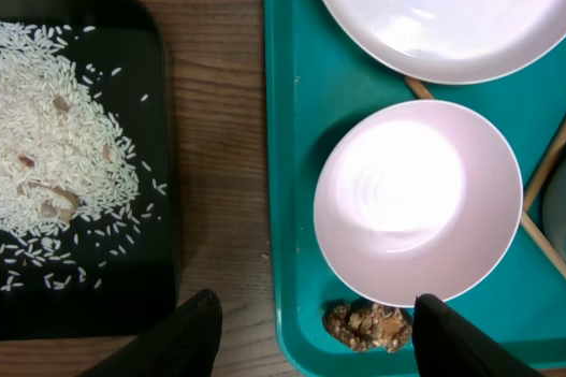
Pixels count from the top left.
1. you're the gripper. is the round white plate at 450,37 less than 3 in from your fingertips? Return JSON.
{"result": false}
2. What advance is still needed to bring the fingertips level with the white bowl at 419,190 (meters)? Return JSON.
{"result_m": 0.13}
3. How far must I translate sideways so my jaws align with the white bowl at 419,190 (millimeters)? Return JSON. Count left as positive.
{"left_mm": -66}
